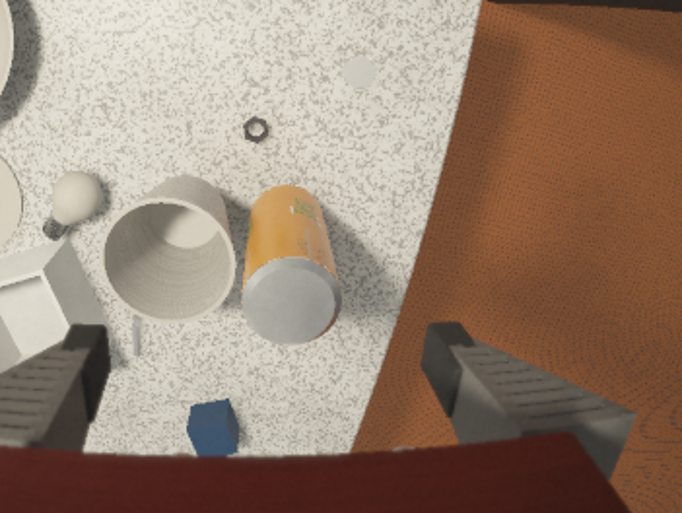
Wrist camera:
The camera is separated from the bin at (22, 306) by 42.5 centimeters.
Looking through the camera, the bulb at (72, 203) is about 36.3 centimeters away.
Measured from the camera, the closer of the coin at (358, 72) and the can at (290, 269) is the can.
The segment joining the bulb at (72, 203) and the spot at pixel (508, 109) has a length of 90.7 centimeters.
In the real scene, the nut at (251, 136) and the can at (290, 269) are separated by 13.6 centimeters, point to point.
